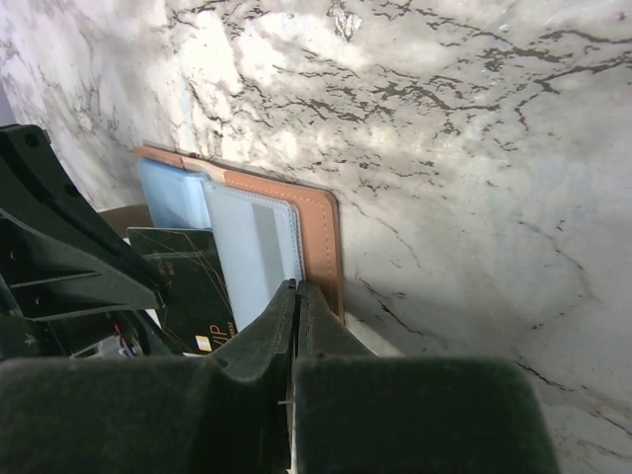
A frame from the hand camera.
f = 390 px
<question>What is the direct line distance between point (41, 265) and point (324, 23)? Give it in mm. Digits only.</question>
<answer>203</answer>
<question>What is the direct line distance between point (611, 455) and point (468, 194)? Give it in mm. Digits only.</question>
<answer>73</answer>
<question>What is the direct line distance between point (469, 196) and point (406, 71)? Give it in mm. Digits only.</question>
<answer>34</answer>
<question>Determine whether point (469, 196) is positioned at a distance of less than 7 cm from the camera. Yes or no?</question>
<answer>No</answer>
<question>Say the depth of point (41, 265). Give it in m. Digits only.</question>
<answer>0.213</answer>
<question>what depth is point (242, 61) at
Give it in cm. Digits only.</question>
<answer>13.8</answer>
